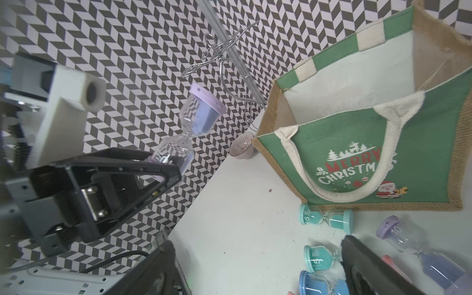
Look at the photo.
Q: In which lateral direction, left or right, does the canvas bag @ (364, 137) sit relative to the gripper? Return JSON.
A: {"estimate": "right"}
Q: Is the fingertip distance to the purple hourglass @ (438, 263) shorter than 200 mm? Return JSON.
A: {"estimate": false}
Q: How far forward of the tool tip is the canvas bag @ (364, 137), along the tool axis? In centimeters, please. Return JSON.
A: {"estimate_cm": 13}
